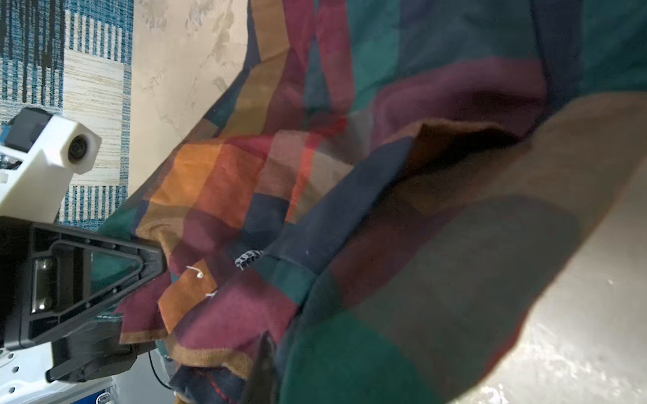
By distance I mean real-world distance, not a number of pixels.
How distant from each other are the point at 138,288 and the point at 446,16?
0.773 ft

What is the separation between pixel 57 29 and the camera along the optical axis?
0.490 m

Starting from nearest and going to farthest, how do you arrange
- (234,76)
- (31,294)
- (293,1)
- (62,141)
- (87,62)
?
(31,294), (62,141), (293,1), (234,76), (87,62)

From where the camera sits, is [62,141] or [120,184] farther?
[120,184]

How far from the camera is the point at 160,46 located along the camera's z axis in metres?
0.454

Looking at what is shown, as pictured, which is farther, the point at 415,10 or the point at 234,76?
the point at 234,76

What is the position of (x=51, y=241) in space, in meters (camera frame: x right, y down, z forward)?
(-0.165, 0.023, 0.162)

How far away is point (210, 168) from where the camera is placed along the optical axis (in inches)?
8.42

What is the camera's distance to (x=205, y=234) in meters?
0.192

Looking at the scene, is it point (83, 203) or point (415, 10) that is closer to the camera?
point (415, 10)

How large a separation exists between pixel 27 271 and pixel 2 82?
0.547m

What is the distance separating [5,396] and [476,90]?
0.489m

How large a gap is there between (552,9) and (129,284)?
0.265 m

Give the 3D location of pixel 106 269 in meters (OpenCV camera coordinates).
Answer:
(-0.143, 0.042, 0.183)

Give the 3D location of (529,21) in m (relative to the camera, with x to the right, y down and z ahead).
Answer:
(0.100, -0.084, 0.161)

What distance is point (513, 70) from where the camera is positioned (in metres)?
0.158

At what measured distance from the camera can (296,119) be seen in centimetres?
25.0

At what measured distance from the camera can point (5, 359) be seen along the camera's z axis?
29.1 centimetres

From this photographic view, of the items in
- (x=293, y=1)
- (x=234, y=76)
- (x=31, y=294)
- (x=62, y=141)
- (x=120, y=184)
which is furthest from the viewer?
(x=120, y=184)

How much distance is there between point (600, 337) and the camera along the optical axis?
17.2cm

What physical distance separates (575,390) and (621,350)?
0.029m

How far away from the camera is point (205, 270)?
171 millimetres

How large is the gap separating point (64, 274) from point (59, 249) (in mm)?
15
